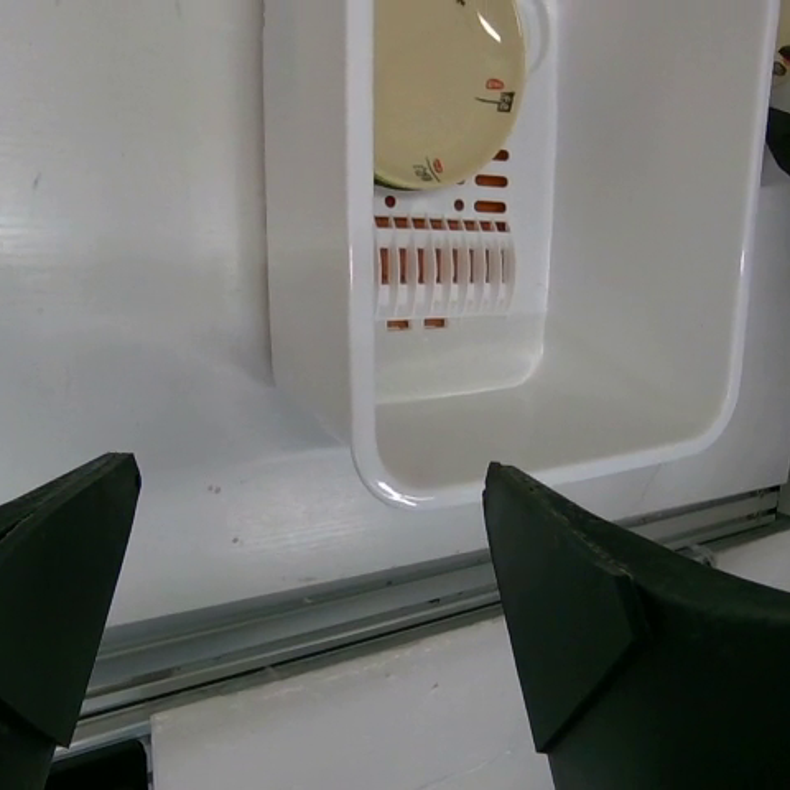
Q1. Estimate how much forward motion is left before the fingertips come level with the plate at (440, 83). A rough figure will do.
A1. 318mm

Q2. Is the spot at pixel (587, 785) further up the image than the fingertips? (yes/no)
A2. no

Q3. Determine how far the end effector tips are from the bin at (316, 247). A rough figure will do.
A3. 180mm

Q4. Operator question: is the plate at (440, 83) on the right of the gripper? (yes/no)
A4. yes

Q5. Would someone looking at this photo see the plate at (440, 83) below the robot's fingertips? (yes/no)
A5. no

